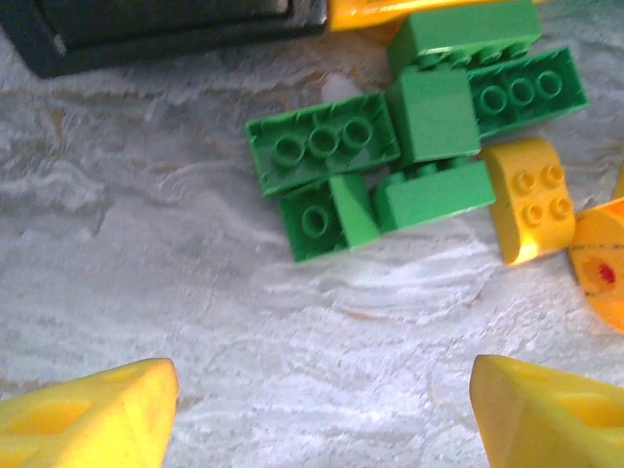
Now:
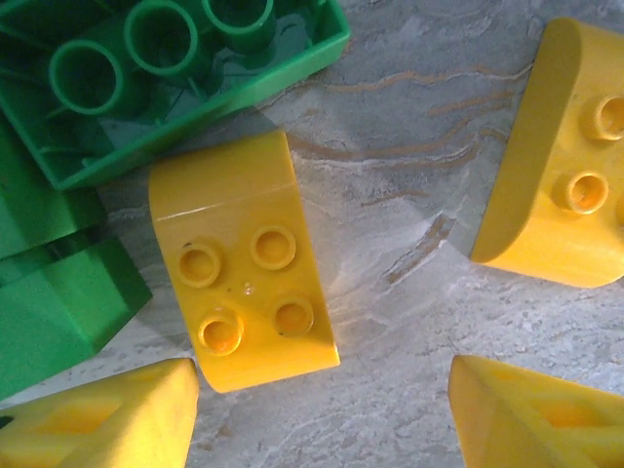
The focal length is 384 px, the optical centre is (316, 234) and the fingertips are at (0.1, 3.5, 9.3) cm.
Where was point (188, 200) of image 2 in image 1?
[517, 156]
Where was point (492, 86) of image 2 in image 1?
[614, 143]
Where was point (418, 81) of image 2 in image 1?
[583, 136]
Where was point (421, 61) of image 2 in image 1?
[585, 128]
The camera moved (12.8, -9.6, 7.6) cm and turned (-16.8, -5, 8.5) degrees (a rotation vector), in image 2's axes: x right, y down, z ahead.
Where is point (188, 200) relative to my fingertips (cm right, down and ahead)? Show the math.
In image 1: (517, 156)
Lens distortion: small
Without the rotation = (517, 156) rotated by (16.8, 5, -8.5) degrees = (566, -20)
Disparity in x = 566 - 188 = 378 px
Pixels from centre = 566 - 316 = 250 px
Depth = (focal length × move right - pixels from centre × move ahead) / disparity = (384 × 12.8 - 250 × 7.6) / 378 = (4915.2 - 1900) / 378 = 3015.2 / 378 = 8.0 cm
Right of the camera = (x - centre x) × depth / focal length = (188 - 316) × 8.0 / 384 = -2.7 cm
Down from the camera = (y - centre y) × depth / focal length = (200 - 234) × 8.0 / 384 = -0.7 cm
From the fingertips = (right, down, depth) - fingertips = (-2.7, -0.7, 8.0) - (0.1, 3.5, 9.3) = (-2.8, -4.2, -1.3) cm
If I closed now, would that point be between the fingertips? no
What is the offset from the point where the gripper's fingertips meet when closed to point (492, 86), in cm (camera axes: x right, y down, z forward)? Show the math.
In image 1: (614, 143)
Lens distortion: small
Without the rotation = (614, 143) rotated by (16.8, 5, -8.5) degrees = (694, -63)
Disparity in x = 694 - 492 = 202 px
Pixels from centre = 694 - 316 = 378 px
Depth = (focal length × move right - pixels from centre × move ahead) / disparity = (384 × 12.8 - 378 × 7.6) / 202 = (4915.2 - 2872.8) / 202 = 2042.4 / 202 = 10.1 cm
Right of the camera = (x - centre x) × depth / focal length = (492 - 316) × 10.1 / 384 = 4.6 cm
Down from the camera = (y - centre y) × depth / focal length = (86 - 234) × 10.1 / 384 = -3.9 cm
From the fingertips = (right, down, depth) - fingertips = (4.6, -3.9, 10.1) - (0.1, 3.5, 9.3) = (4.5, -7.4, 0.8) cm
If I closed now, would that point be between the fingertips? no
